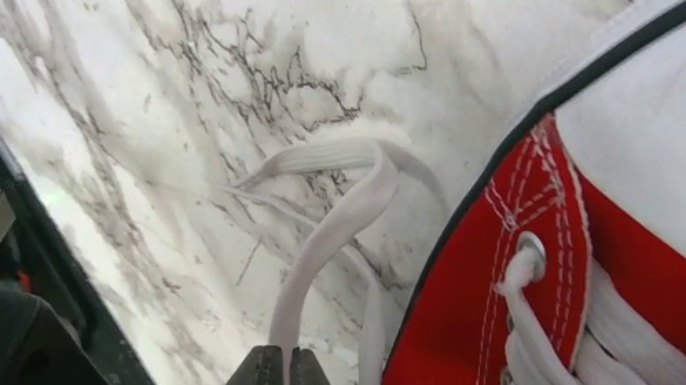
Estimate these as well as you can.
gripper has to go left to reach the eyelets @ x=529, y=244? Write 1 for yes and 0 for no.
0

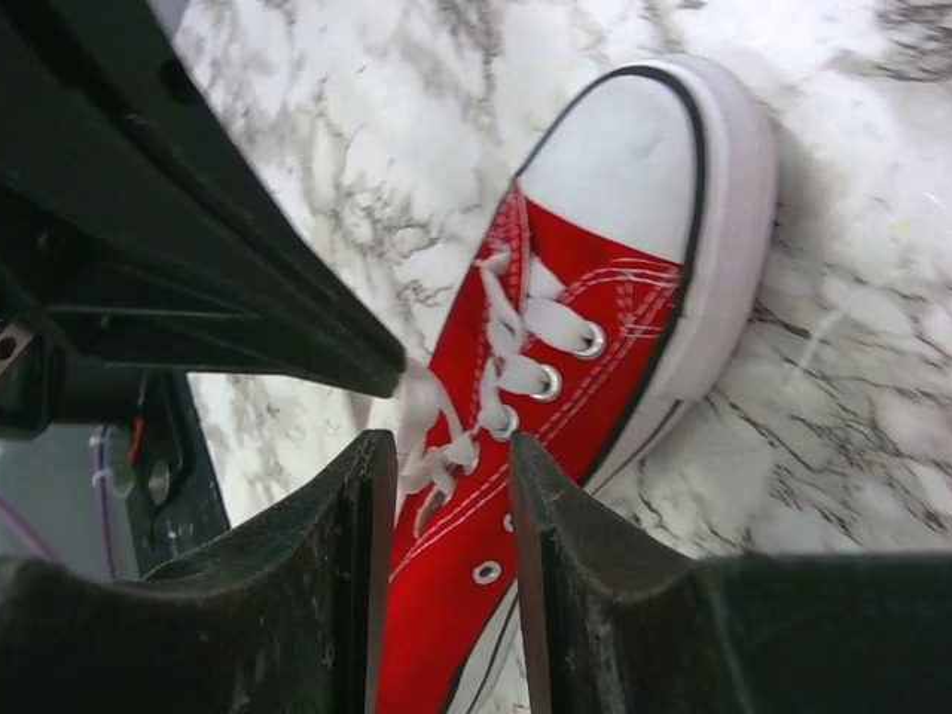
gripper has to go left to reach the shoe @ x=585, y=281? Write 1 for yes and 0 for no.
0

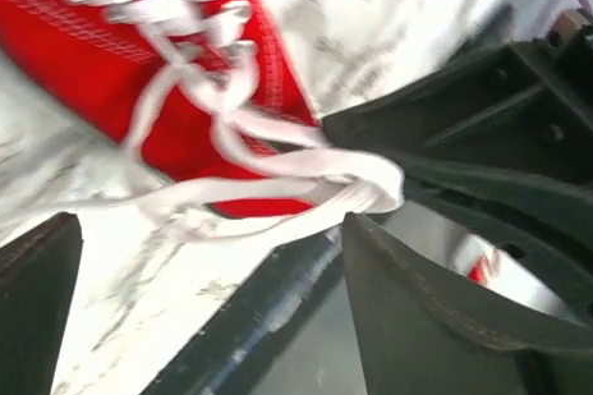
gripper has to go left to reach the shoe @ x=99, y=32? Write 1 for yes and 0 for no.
1

